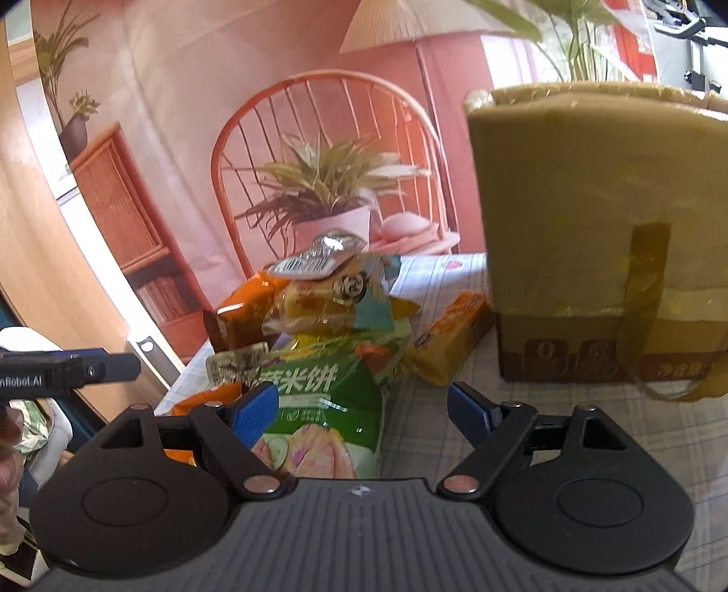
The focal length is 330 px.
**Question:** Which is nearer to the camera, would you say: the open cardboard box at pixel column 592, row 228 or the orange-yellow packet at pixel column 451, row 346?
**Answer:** the open cardboard box

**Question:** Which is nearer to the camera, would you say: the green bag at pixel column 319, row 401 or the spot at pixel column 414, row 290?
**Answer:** the green bag at pixel column 319, row 401

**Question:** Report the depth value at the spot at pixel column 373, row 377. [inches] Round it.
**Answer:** about 9 inches

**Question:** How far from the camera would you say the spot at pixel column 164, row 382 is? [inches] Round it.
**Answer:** about 42 inches

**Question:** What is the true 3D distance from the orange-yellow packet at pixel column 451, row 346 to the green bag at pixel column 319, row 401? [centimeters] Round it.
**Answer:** about 14 centimeters

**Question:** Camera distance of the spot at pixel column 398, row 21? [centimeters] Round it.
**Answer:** about 39 centimeters

